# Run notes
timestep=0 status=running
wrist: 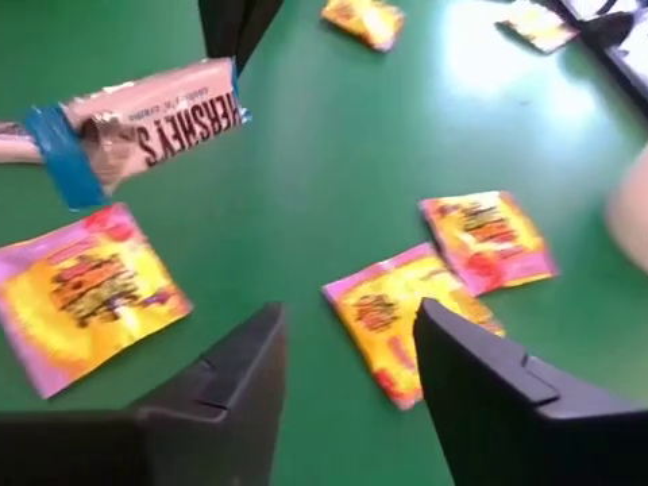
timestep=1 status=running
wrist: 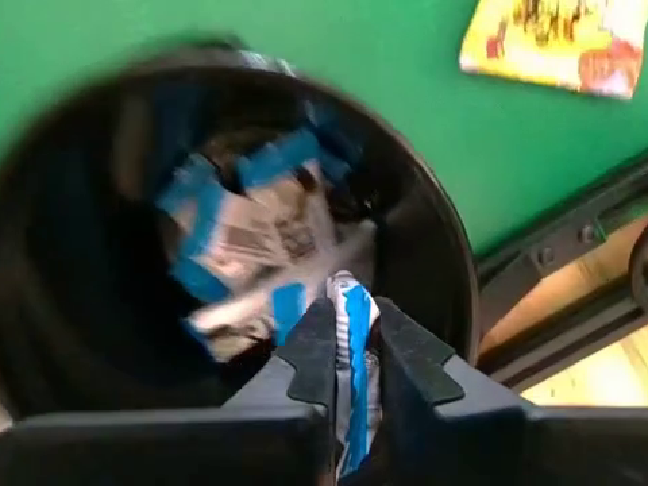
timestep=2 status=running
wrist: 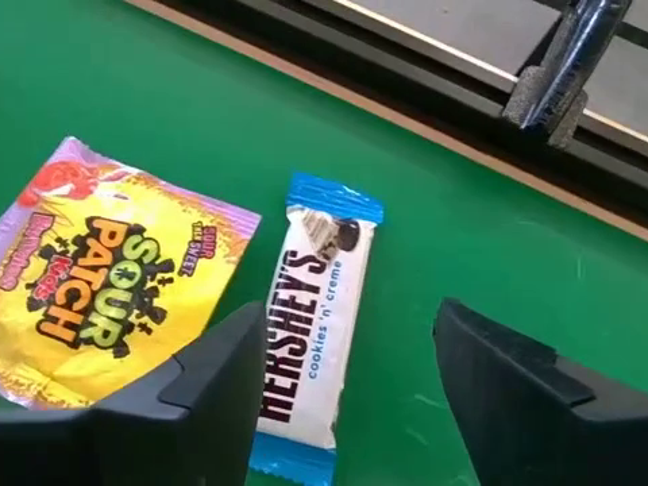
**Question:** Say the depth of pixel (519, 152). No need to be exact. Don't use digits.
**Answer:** Six inches.

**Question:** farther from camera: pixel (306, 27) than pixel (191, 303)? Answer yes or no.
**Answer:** Yes.

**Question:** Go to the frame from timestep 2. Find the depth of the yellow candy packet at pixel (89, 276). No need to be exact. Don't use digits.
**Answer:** Five inches.

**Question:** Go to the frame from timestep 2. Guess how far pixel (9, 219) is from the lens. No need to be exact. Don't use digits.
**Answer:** Five inches.

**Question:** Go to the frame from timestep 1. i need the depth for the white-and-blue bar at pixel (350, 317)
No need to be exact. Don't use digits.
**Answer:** Four inches.

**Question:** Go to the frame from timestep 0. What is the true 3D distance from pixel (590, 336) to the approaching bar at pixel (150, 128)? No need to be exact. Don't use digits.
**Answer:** Eleven inches.

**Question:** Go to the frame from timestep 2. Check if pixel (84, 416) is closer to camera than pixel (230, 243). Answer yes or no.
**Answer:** Yes.

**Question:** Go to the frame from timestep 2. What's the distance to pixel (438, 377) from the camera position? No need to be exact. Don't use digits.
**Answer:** Six inches.

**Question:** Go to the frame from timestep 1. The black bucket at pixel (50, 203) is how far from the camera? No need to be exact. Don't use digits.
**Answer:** Five inches.

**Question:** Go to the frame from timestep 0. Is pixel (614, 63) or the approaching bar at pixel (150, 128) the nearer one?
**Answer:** The approaching bar at pixel (150, 128).

